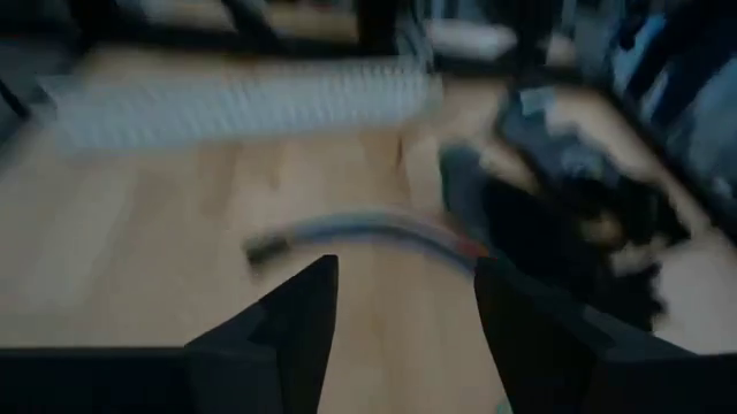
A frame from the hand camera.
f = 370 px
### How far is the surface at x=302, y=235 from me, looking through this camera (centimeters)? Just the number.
34.0

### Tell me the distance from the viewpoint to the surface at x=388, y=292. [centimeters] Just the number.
31.2

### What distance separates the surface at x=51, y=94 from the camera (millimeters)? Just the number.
416

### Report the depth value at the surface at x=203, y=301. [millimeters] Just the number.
284

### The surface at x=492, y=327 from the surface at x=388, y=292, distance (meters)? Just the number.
0.225

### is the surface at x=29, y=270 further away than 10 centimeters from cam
Yes.

